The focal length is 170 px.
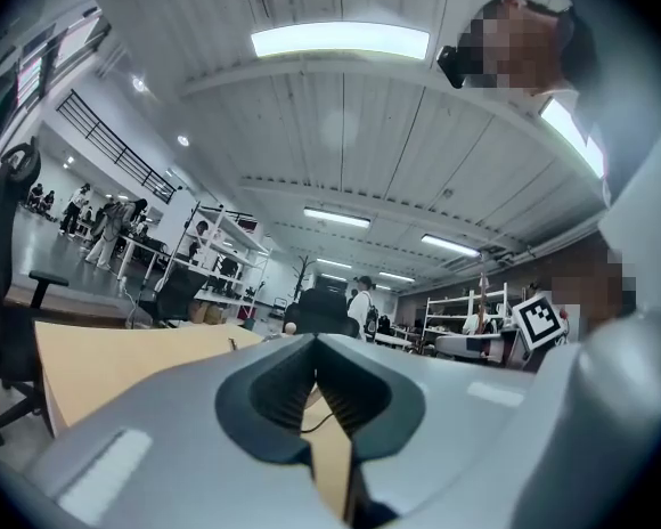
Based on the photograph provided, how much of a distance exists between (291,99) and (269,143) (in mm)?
545

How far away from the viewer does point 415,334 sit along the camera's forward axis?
138.54 inches

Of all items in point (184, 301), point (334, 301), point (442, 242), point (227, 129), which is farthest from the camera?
point (442, 242)

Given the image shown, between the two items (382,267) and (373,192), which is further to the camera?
(382,267)

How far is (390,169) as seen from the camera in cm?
145.1

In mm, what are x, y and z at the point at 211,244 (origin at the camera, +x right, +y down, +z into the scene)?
(-1202, -194, 1511)

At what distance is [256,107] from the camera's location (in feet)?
3.365

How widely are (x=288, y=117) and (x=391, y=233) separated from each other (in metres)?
2.113

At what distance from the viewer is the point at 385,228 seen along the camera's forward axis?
2553mm

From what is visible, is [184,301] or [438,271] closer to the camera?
[184,301]

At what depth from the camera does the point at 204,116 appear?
3.561 feet

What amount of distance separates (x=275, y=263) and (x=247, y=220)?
2185mm

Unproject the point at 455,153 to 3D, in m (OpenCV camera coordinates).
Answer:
(1.020, -0.873, 1.077)

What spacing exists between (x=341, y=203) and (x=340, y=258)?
194.1cm

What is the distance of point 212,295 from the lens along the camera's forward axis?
74.13 inches

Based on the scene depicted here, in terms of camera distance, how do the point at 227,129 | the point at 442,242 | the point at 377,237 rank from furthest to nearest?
1. the point at 377,237
2. the point at 442,242
3. the point at 227,129

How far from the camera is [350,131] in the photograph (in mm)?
1166

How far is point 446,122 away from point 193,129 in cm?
218.7

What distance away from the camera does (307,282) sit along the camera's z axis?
3940 millimetres

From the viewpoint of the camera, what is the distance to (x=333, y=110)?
1004mm

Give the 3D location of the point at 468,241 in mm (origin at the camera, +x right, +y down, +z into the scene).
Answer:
(1982, -310, 2116)

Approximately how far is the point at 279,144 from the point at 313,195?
2.288 feet

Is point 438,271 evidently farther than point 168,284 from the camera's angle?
Yes
